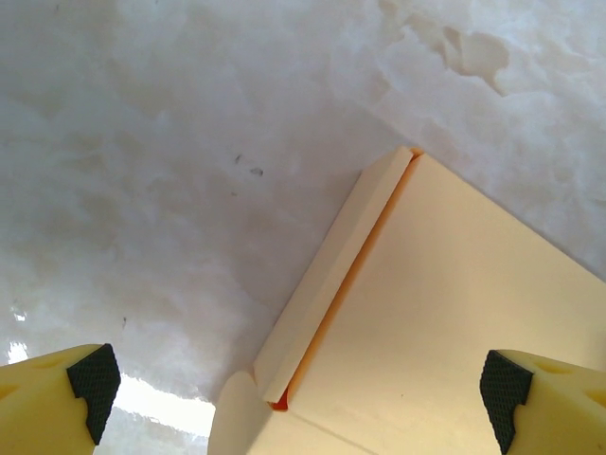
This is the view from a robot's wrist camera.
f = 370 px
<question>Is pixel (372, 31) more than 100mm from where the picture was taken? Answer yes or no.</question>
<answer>Yes</answer>
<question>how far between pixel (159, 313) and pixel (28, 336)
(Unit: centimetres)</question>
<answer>4.8cm</answer>
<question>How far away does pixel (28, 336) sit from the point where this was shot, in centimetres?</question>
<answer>14.0cm</answer>
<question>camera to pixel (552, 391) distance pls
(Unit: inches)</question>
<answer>2.7in</answer>
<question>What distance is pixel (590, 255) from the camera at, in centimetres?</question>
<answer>20.2cm</answer>
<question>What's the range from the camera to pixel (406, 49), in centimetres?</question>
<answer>17.8cm</answer>
